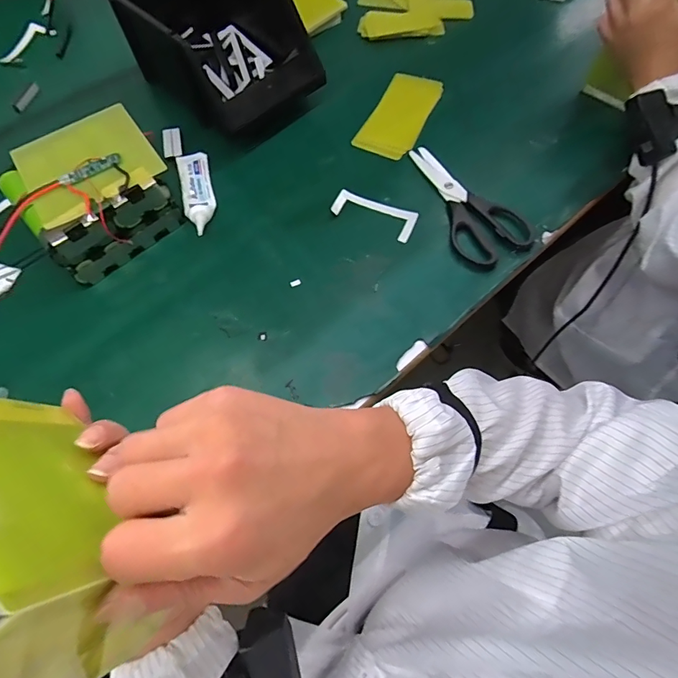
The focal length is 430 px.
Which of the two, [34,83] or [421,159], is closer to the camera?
[421,159]

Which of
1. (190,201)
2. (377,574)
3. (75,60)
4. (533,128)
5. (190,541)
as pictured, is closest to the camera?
(190,541)

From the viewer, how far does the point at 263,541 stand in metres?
0.173

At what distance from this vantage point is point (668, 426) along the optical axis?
26.6cm

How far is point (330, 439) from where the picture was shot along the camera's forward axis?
21.5 centimetres

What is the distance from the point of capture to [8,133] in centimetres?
59.0

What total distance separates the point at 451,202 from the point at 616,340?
0.350 meters

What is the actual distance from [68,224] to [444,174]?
16.19 inches

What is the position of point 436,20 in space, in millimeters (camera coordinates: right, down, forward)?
(138, -452, 611)

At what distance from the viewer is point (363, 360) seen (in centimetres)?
43.0

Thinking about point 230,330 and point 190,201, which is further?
point 190,201

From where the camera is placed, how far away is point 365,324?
448mm

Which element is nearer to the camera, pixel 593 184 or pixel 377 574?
pixel 377 574

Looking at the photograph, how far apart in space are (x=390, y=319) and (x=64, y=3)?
0.736 m

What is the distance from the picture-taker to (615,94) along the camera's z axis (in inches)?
20.94

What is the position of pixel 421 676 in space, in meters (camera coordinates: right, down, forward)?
(0.055, 0.224, 0.286)

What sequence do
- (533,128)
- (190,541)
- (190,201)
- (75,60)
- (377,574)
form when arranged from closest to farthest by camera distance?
(190,541)
(377,574)
(190,201)
(533,128)
(75,60)

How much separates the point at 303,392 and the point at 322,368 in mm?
32

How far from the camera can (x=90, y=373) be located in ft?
1.419

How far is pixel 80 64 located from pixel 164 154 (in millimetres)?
252

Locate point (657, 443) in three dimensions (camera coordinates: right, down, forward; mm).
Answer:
(194, 64, 262)

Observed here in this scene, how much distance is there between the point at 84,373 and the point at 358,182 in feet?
1.204

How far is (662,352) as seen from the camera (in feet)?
1.955
